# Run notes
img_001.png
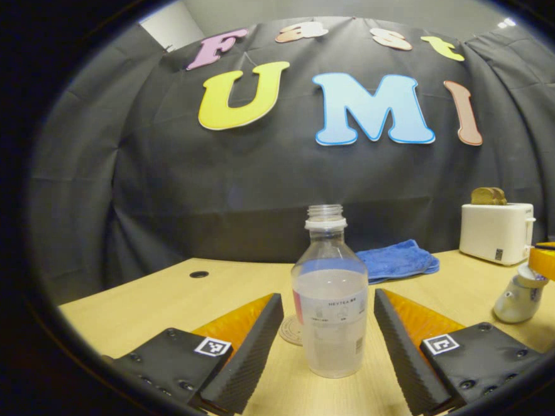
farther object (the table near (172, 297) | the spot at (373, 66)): The spot at (373, 66)
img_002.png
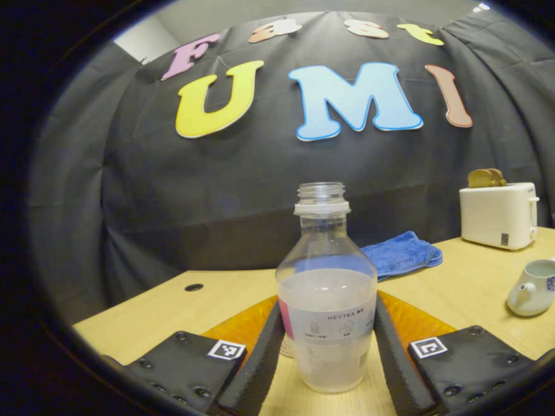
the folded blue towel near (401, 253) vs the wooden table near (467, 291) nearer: The wooden table
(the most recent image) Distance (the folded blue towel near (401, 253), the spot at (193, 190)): 0.56 m
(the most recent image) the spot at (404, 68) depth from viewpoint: 0.38 m
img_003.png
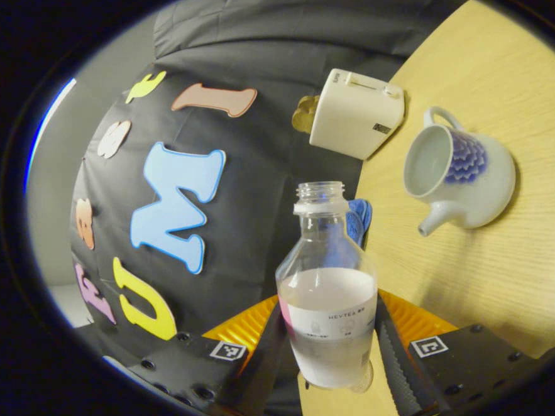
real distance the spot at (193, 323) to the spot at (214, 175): 0.49 m
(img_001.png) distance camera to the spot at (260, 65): 0.52 m
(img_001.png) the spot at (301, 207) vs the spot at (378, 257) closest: The spot at (378, 257)
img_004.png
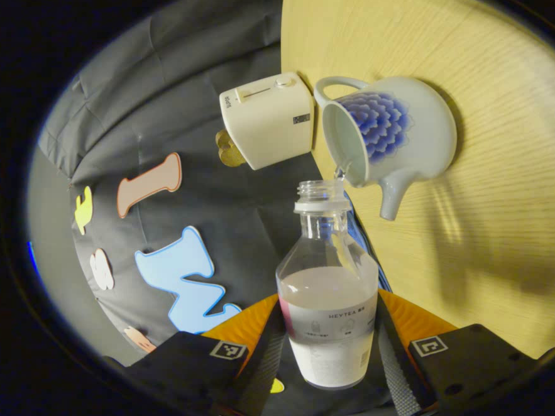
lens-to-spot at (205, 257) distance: 0.48 m
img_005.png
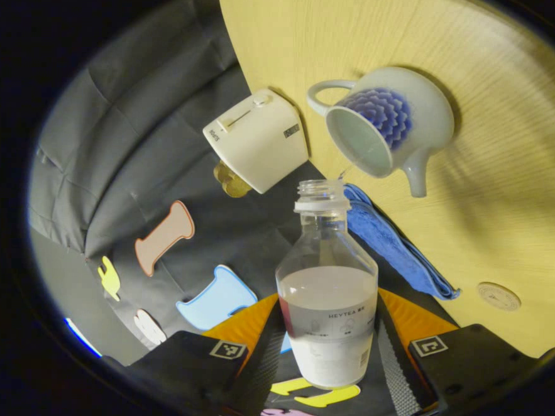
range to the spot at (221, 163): 0.39 m
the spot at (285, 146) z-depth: 0.34 m
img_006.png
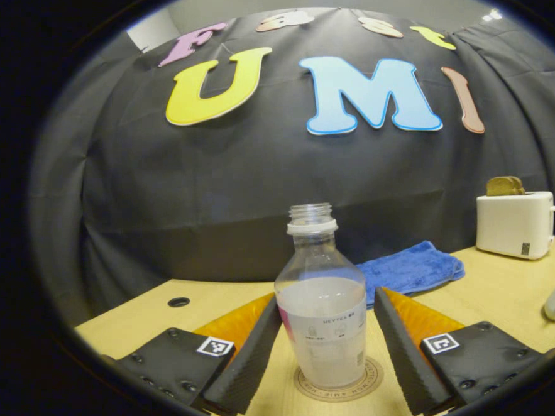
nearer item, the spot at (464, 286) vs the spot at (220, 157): The spot at (464, 286)
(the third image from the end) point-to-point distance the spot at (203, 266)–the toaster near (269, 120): 0.41 m
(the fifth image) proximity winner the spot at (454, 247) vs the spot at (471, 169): The spot at (471, 169)
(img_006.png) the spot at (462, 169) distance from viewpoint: 0.34 m
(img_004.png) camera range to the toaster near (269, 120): 0.28 m
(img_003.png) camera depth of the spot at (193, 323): 0.48 m
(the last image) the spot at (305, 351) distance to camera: 0.11 m
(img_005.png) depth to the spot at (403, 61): 0.08 m
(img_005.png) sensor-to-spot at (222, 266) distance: 0.50 m
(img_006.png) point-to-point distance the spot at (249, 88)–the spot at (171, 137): 0.24 m
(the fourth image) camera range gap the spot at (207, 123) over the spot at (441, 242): 0.39 m
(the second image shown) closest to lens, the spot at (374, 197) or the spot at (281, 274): The spot at (281, 274)
